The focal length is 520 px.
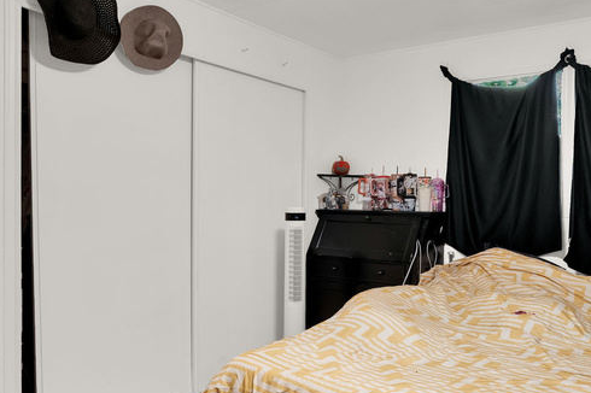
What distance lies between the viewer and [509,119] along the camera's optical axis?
3307 millimetres

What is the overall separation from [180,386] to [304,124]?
6.59 ft

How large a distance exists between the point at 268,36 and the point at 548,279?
8.18ft

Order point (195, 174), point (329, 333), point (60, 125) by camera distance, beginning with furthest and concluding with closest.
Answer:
point (195, 174)
point (60, 125)
point (329, 333)

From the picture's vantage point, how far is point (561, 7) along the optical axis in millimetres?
2913

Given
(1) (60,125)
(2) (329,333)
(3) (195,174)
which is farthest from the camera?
(3) (195,174)

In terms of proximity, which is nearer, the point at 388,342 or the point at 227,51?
the point at 388,342

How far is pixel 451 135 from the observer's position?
3579mm

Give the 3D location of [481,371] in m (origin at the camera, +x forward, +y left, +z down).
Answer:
(1.83, -0.70, 0.65)

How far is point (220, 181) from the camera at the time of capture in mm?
3522

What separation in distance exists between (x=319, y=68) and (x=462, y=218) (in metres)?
1.68

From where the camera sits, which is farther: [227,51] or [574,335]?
[227,51]

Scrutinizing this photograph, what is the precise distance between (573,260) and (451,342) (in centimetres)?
132

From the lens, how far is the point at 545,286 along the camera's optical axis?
8.90 feet

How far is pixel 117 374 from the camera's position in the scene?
9.95 ft

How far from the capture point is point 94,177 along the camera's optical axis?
116 inches

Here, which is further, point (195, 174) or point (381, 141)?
point (381, 141)

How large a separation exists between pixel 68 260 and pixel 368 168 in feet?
7.12

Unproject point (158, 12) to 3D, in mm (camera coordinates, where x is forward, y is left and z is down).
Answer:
(3110, 713, -1014)

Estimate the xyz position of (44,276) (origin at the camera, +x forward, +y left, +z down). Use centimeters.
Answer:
(276, 114, 38)

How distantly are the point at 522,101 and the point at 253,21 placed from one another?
6.18ft

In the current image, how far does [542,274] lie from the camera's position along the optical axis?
2816 mm

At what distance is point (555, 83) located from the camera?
3.14 meters
